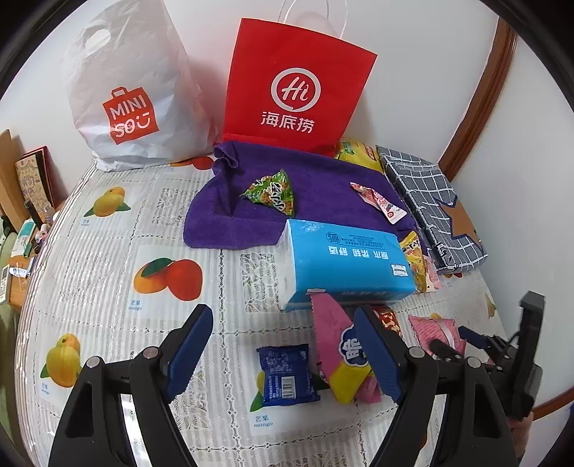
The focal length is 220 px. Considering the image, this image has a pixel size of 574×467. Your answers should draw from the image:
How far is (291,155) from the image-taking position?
0.394 meters

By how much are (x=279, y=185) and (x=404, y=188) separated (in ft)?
0.895

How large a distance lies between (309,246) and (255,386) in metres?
0.148

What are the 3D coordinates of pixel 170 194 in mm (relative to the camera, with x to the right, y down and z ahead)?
(-172, -83, 299)

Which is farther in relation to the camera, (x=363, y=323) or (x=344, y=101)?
(x=344, y=101)

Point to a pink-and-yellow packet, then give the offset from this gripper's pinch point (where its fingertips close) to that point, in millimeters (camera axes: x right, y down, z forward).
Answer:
[341, 356], offset (48, 54, 33)

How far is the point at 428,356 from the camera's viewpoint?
64 mm

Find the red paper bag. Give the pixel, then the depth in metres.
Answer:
(298,90), 0.301 metres

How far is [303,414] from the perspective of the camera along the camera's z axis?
0.540ft

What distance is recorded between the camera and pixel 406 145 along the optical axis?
53.4cm

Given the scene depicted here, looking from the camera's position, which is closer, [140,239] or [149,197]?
[140,239]

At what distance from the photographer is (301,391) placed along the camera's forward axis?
171 millimetres

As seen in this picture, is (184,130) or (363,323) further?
(184,130)

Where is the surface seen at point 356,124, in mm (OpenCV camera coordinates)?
(188, -318, 477)

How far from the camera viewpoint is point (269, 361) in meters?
0.188

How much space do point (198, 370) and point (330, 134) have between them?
421 millimetres

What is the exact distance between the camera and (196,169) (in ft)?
1.146

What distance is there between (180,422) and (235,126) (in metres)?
0.432

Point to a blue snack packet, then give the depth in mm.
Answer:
[287, 374], 179 mm

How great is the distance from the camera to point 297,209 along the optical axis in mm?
336
